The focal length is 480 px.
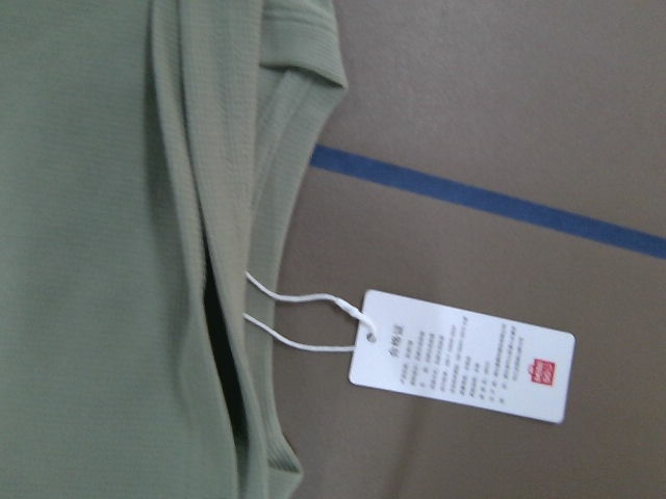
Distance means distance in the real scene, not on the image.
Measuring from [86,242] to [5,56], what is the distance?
79 millimetres

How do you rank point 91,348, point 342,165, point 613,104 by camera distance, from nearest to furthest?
point 91,348
point 342,165
point 613,104

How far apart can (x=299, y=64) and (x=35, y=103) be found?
10.4 cm

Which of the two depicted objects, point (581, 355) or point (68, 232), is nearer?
point (68, 232)

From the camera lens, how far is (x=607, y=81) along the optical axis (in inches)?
9.11

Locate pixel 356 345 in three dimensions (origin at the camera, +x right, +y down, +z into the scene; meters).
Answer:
(0.009, 0.042, 0.205)

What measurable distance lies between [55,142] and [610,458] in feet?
0.91

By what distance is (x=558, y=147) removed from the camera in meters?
0.23

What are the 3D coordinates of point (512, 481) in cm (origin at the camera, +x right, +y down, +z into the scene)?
(8.0, 10.5, 21.5)

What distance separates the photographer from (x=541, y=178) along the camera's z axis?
8.78 inches

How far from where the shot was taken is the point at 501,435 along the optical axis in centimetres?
21.5

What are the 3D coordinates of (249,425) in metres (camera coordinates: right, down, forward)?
(-0.034, 0.071, 0.191)

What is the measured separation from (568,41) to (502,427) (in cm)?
18.3

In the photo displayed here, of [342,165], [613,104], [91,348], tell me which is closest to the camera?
[91,348]

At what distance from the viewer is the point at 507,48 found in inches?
8.76

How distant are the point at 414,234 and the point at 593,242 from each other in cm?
8.8

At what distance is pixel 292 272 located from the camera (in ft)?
0.67

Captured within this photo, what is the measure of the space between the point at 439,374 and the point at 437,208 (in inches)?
2.89

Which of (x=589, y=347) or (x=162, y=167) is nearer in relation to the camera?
(x=162, y=167)

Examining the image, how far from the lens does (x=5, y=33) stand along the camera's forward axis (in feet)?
0.61

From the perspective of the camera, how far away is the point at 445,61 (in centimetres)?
21.7

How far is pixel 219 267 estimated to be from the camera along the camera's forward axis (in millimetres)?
188

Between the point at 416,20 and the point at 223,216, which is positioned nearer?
the point at 223,216
